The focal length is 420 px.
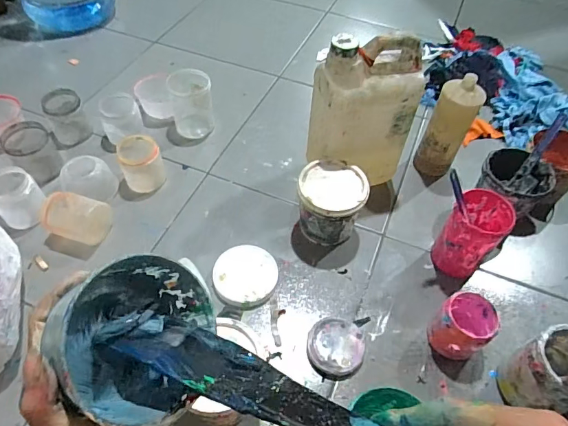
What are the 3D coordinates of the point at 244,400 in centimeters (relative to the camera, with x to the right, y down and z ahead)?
(-2.3, 11.0, 24.9)

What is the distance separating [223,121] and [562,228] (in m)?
0.791

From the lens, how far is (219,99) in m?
1.096

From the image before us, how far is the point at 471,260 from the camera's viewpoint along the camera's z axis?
29.03 inches

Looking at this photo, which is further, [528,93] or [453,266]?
[528,93]

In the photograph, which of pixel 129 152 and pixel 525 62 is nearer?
pixel 129 152

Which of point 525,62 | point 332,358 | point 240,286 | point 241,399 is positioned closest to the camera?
point 241,399

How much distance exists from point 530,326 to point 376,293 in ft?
0.890

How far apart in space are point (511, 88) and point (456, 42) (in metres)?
0.274

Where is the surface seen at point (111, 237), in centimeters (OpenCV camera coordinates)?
(-34.0, 4.8, 83.1)

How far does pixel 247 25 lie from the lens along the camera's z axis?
134.5 centimetres

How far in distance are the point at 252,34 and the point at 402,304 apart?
95.5 centimetres

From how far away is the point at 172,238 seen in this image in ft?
2.736

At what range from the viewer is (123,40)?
1242 mm

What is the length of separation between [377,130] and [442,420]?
629mm

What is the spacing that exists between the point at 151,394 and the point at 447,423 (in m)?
0.206

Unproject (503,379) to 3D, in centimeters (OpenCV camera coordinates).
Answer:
(34.7, 26.4, 66.7)

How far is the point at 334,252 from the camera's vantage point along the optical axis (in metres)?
0.819

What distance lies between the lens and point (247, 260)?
78.4cm

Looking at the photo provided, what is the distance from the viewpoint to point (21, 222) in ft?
2.766

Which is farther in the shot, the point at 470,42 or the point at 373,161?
the point at 470,42

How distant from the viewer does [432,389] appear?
66.8 cm

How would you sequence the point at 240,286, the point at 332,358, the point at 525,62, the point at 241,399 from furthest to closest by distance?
1. the point at 525,62
2. the point at 240,286
3. the point at 332,358
4. the point at 241,399
